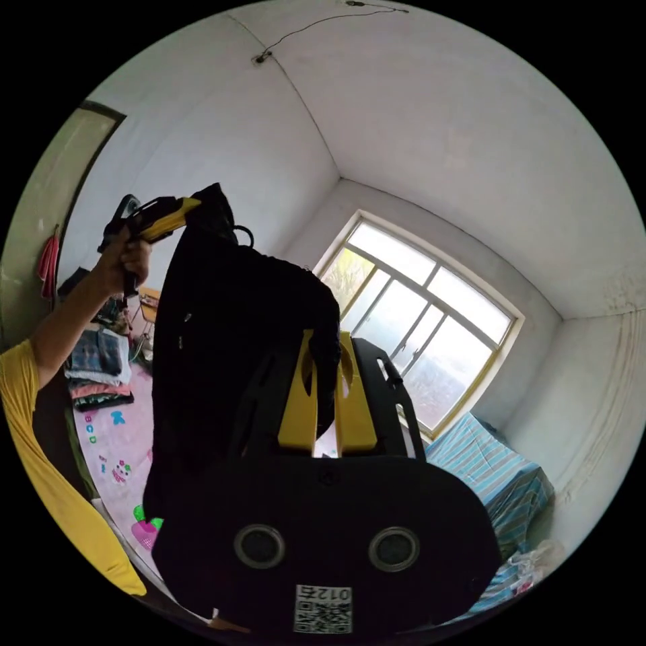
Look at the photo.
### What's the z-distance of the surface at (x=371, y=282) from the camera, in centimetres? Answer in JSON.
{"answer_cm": 224.1}

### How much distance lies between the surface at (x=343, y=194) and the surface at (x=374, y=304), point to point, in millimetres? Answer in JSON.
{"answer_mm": 1584}

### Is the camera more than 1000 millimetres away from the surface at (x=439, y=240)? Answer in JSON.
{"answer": true}

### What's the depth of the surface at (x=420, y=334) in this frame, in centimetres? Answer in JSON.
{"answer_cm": 196.8}

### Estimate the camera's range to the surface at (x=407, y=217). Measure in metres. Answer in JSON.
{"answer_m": 1.902}

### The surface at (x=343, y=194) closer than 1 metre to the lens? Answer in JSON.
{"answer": false}

